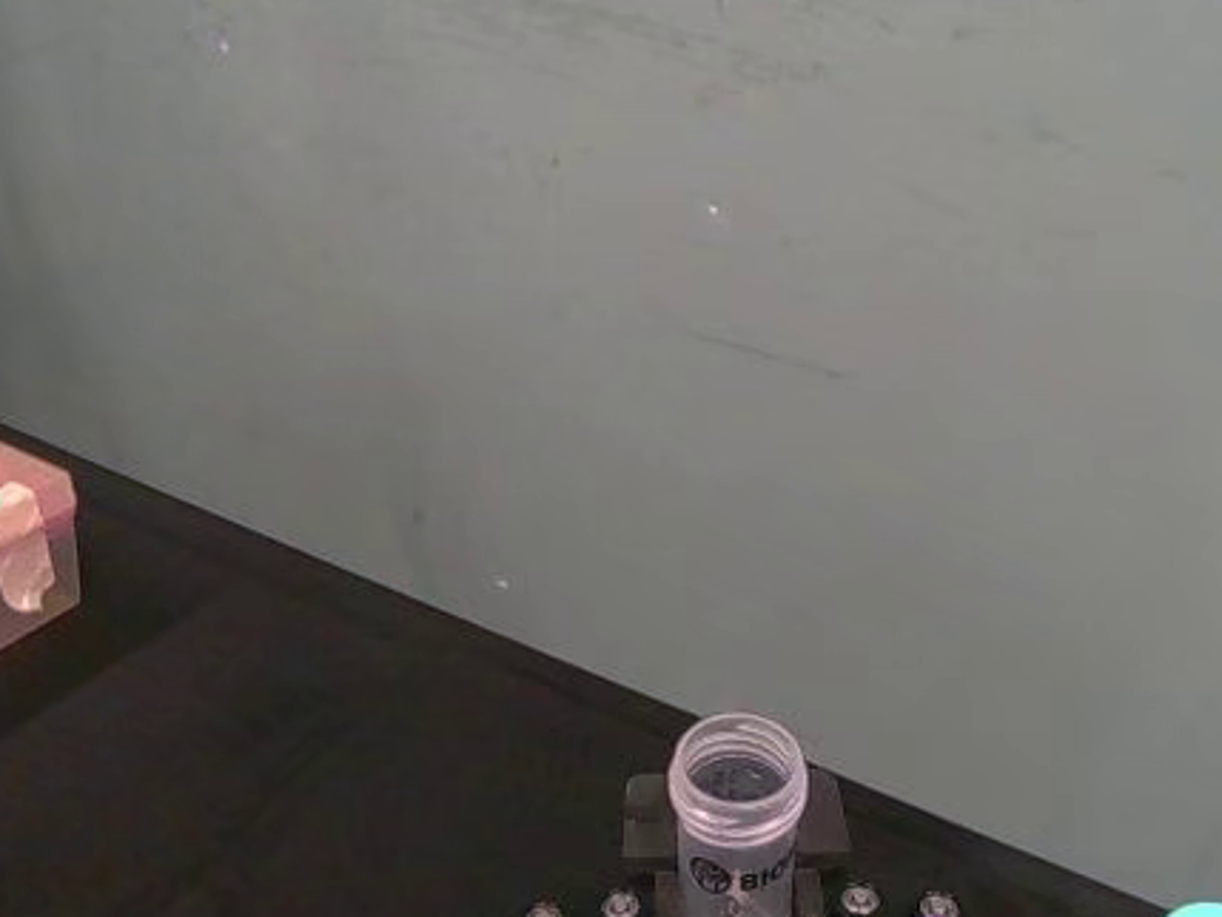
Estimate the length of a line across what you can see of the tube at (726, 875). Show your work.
Real size ≈ 1.4 cm
Opposite edges: (682, 875), (790, 875)
Size in pixels = 790 − 682 = 108 px
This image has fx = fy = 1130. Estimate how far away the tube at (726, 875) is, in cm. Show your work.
Depth = focal length × real size ÷ size in pixels = 1130 × 1.4 ÷ 108 = 14.6 cm
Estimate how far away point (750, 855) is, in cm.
14.2
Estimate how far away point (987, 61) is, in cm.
60.2
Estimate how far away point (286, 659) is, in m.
0.394
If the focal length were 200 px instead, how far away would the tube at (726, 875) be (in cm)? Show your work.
Depth = focal length × real size ÷ size in pixels = 200 × 1.4 ÷ 108 = 2.6 cm
